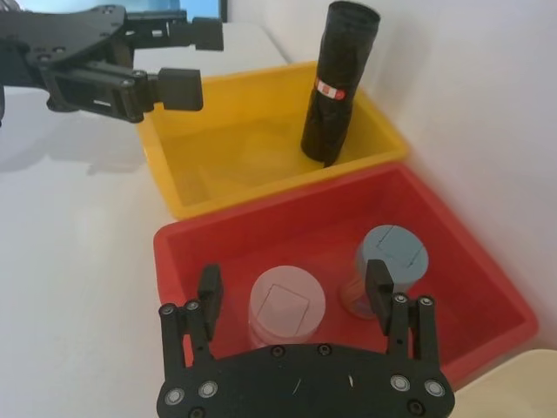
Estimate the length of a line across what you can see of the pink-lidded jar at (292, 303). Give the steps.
True size ~ 4.8 cm
Endpoints: (249, 306), (324, 302)
Apparent size = sqrt((324 - 249)**2 + (306 - 302)**2) = 75 px
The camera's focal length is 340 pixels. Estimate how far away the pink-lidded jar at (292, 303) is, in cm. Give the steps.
Distance from the camera = focal length * true size / apparent size = 340 * 4.8 / 75 = 21.8 cm
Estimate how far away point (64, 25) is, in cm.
17.8
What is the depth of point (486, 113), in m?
0.266
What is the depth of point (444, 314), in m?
0.302
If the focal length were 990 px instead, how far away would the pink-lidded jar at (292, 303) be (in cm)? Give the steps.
Distance from the camera = focal length * true size / apparent size = 990 * 4.8 / 75 = 63.4 cm
